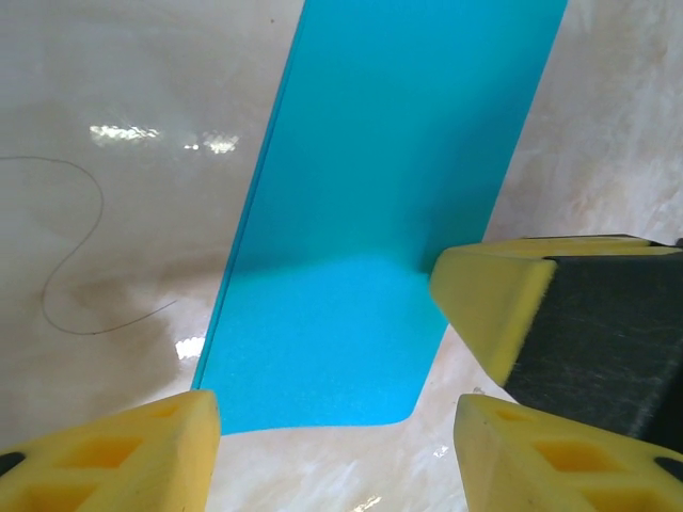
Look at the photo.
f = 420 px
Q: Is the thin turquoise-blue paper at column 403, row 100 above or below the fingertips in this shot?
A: Above.
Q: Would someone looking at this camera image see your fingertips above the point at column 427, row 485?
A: Yes.
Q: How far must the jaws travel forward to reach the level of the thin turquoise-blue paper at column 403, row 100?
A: 0.056 metres.
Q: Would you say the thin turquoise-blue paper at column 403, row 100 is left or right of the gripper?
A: Right.
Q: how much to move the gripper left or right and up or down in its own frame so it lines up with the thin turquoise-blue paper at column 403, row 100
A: 0.018 metres to the right and 0.060 metres up.
